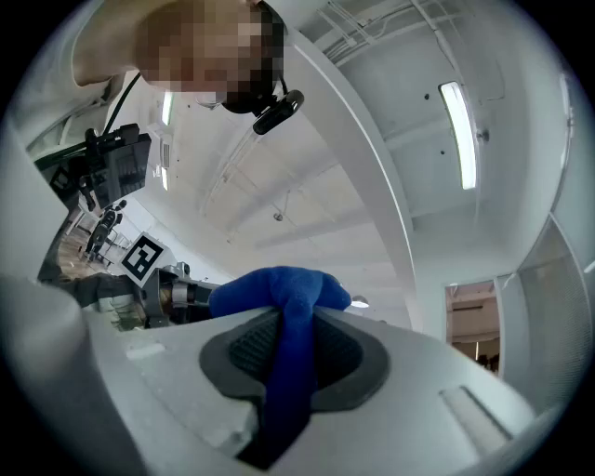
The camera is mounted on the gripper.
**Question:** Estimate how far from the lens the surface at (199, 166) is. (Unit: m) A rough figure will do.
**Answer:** It's 3.0 metres away.

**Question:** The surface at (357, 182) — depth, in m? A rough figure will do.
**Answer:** Roughly 0.8 metres.

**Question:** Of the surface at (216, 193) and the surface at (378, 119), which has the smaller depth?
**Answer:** Looks like the surface at (378, 119).

